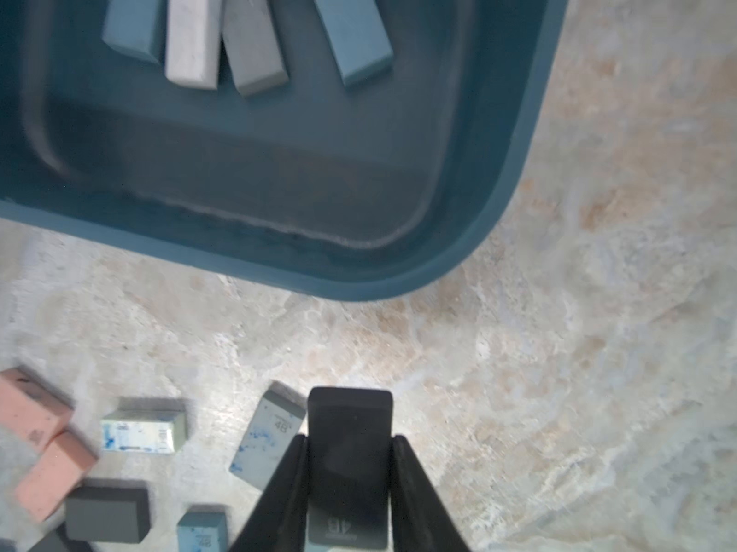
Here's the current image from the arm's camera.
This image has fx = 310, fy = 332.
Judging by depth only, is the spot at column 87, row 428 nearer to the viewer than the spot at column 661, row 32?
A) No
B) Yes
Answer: A
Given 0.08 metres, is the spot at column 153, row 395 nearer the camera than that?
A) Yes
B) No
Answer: B
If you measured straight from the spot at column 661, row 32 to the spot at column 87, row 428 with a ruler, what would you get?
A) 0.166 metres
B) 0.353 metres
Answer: B
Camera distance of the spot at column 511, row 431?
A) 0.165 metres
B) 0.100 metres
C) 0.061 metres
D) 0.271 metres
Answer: A
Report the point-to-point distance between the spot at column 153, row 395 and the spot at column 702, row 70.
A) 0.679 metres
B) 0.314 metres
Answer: B
